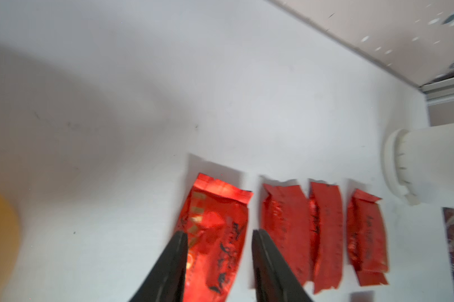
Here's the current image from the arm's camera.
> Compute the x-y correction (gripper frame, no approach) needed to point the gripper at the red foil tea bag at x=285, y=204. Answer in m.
0.06 m to the right and 0.05 m down
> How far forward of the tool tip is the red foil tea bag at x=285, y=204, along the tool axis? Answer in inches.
about 3 in
